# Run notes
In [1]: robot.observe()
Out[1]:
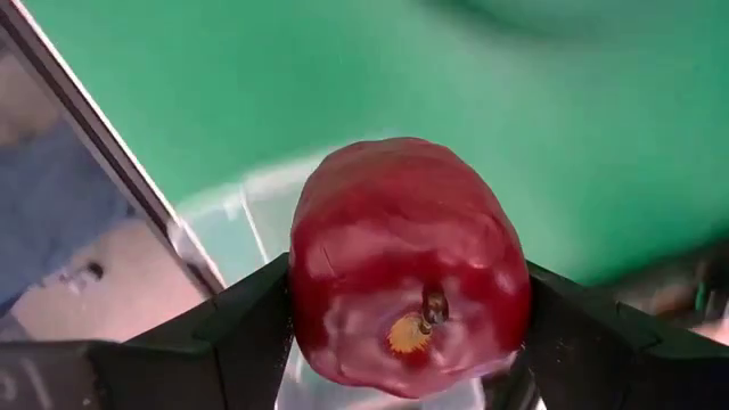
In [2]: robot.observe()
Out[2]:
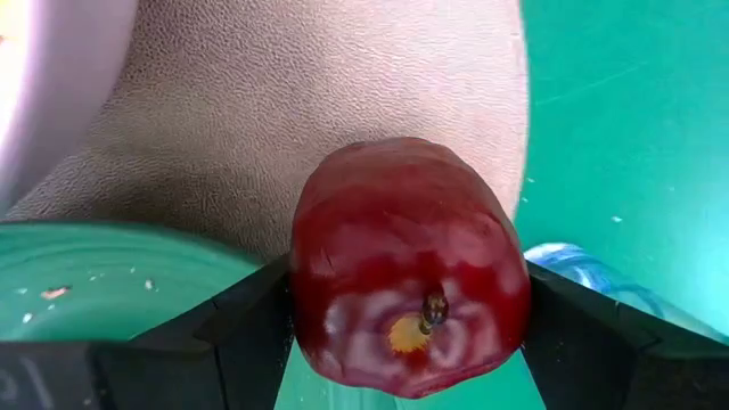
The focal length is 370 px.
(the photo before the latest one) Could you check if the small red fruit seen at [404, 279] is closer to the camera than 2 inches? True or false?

false

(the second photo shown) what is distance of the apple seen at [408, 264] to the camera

roughly 2.9 inches

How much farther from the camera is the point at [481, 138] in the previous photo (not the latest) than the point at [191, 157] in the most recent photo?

4.3 inches

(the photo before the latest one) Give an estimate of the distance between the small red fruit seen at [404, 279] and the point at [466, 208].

roughly 0.8 inches

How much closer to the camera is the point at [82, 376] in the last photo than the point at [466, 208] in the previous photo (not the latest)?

1.8 inches

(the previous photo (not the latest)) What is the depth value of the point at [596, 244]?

roughly 11.0 inches

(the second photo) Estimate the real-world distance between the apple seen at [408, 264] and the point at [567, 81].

roughly 4.9 inches

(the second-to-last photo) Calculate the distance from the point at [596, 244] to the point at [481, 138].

roughly 5.0 inches

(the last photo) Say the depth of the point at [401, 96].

roughly 5.6 inches

